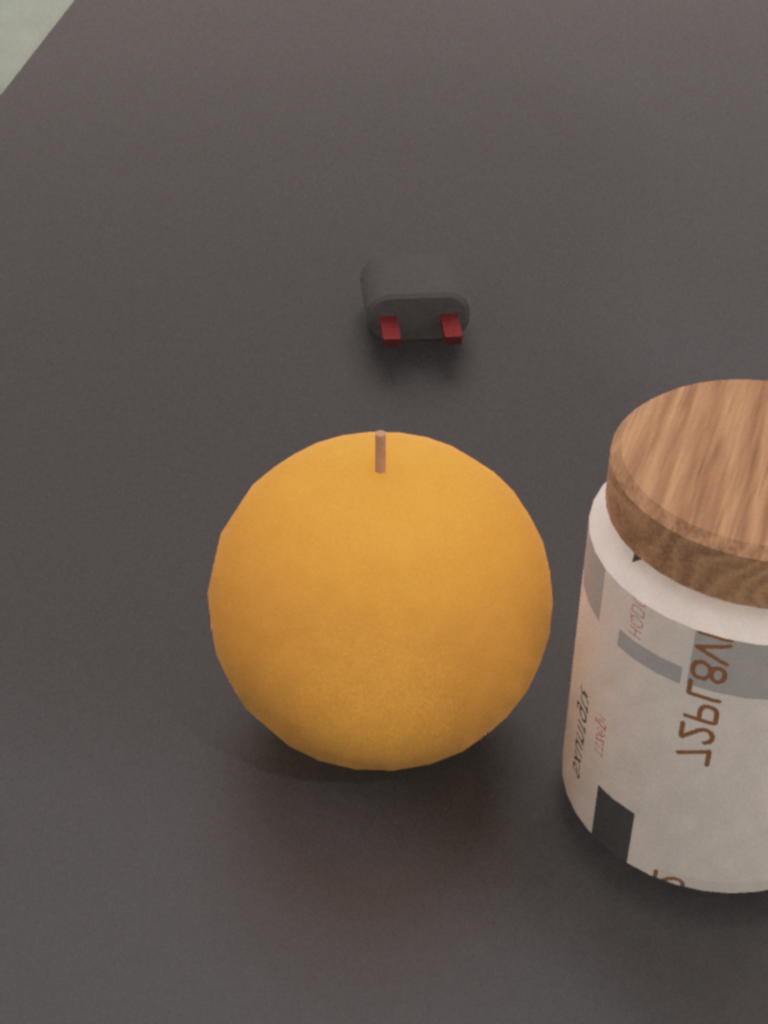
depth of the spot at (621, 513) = 283 mm
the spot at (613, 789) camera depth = 313 mm
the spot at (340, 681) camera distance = 307 mm
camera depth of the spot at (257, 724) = 364 mm
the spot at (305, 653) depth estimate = 307 mm
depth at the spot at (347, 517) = 311 mm
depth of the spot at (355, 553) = 307 mm
